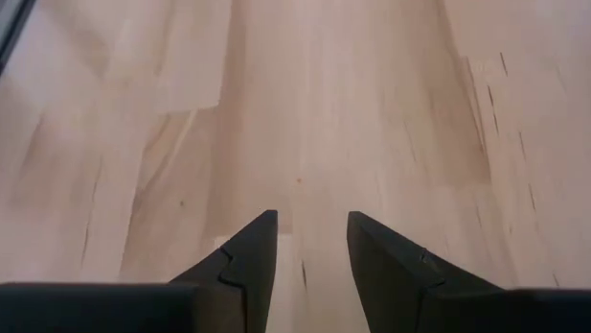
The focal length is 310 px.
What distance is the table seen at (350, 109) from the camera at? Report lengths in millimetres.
Approximately 171 millimeters.
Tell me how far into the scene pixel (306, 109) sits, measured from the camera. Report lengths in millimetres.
About 177 millimeters from the camera.
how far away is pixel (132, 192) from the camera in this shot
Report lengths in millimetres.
177 millimeters.
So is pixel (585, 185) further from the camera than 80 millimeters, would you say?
Yes
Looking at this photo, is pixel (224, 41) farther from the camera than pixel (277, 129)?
Yes
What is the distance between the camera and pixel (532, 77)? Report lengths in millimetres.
I'd estimate 159 millimeters.
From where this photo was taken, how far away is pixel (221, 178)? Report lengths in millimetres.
Roughly 169 millimeters.
